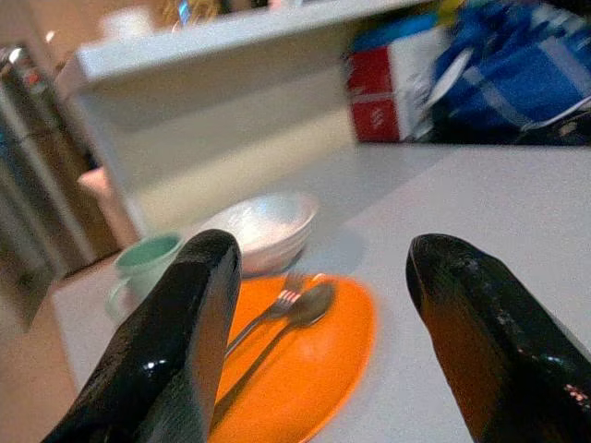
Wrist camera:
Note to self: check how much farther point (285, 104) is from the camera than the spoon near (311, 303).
About 0.508 m.
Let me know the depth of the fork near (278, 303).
About 0.378 m.
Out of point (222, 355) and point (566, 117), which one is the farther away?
Point (566, 117).
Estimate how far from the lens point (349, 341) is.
About 0.307 m.
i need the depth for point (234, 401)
About 0.292 m.
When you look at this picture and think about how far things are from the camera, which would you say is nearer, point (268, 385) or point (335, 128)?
Point (268, 385).
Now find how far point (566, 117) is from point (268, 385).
About 0.766 m.
